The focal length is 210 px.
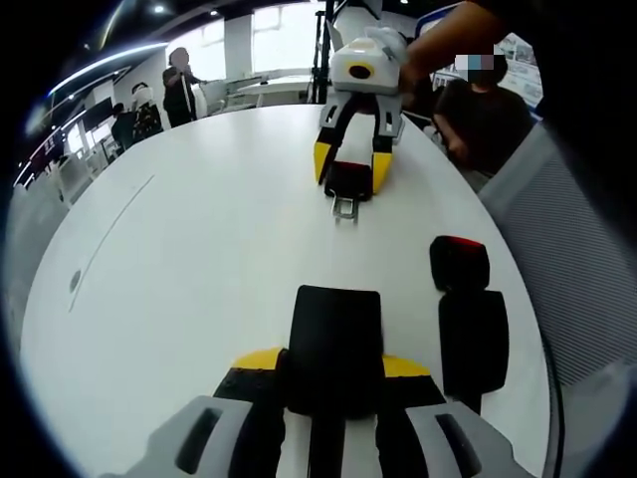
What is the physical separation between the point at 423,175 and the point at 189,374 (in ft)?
1.170

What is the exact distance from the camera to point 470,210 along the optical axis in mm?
233

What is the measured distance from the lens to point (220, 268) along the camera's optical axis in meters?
0.164

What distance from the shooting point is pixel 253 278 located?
0.161 meters

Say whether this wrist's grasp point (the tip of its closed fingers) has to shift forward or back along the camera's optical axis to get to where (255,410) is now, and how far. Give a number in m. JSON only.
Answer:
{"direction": "back", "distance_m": 0.060}

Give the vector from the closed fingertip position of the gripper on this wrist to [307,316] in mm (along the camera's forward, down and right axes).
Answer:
(-8, -25, -14)

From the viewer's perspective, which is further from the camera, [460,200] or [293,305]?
[460,200]

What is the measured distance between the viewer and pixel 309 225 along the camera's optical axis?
19.9 centimetres

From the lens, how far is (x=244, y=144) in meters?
0.332

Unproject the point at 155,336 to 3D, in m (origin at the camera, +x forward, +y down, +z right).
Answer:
(0.119, 0.068, -0.139)

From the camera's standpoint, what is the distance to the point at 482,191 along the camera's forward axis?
0.255m

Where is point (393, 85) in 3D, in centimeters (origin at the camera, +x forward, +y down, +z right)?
(17.2, -18.8, 7.5)

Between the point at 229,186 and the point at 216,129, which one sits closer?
the point at 229,186

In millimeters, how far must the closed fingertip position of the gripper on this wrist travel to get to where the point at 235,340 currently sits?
68

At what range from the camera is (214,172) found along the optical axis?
26.7 cm

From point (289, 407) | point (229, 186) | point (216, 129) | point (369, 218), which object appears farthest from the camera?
point (216, 129)

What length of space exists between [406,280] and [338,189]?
0.114 meters

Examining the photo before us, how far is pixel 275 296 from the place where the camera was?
0.152m

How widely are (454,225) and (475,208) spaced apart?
72 mm

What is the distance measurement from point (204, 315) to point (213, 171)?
0.229 metres

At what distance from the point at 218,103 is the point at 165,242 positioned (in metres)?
4.213

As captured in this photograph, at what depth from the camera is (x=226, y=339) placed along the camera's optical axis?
128 millimetres

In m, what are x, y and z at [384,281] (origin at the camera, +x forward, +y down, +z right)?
(0.164, 0.023, 0.047)

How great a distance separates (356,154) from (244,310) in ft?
0.901

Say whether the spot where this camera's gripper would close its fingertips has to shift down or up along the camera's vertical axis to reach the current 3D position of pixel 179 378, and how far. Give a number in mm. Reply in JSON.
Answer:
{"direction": "down", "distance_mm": 32}

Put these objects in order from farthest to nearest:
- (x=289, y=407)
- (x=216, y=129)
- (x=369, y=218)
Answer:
(x=216, y=129) → (x=369, y=218) → (x=289, y=407)
